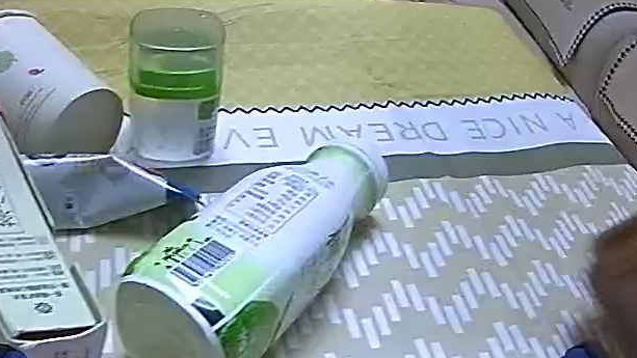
Input: Suppose the paper cup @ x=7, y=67 gets towed away from the green-lidded jar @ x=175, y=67. Which side of the paper cup is at the front, right or left?
Output: left
Input: Imagine showing someone this image flipped left-to-right; which object would they see farther right, the green-lidded jar or the paper cup?
Output: the paper cup
